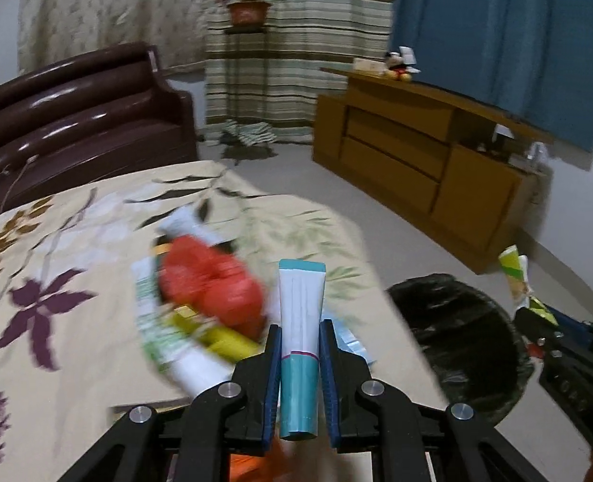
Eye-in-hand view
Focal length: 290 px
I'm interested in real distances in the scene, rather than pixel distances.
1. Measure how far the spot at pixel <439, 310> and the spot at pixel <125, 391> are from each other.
around 42.9 centimetres
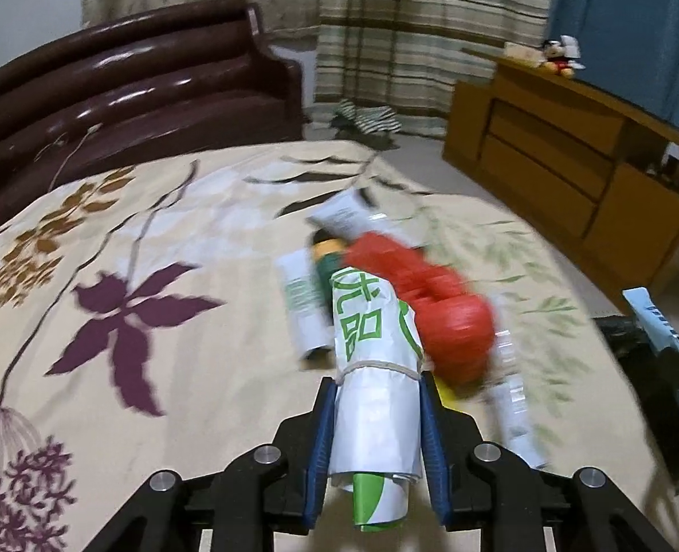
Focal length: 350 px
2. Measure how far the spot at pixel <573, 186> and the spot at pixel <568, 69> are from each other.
around 52.5 centimetres
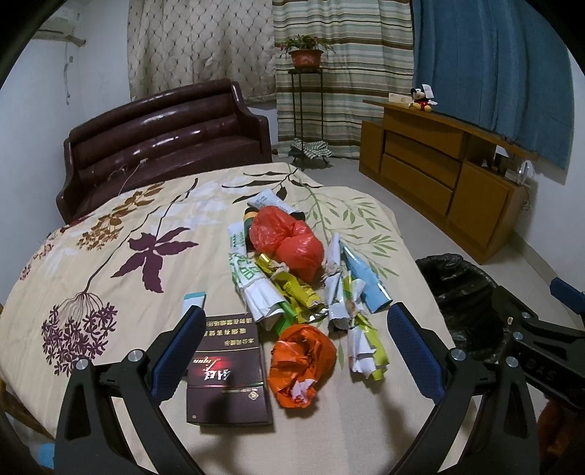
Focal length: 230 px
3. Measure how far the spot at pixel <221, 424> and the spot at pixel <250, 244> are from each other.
around 18.9 centimetres
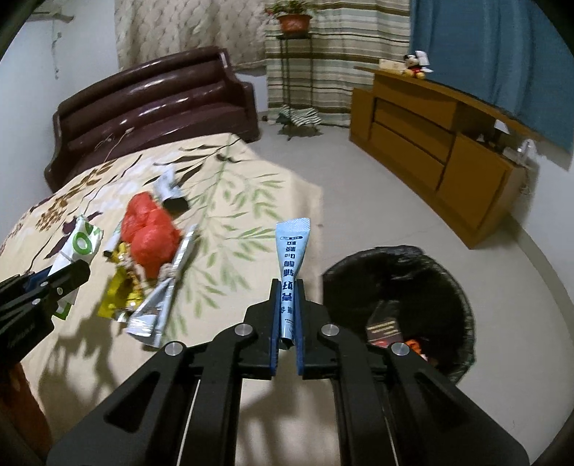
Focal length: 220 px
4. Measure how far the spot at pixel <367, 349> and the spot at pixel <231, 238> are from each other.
around 16.0 centimetres
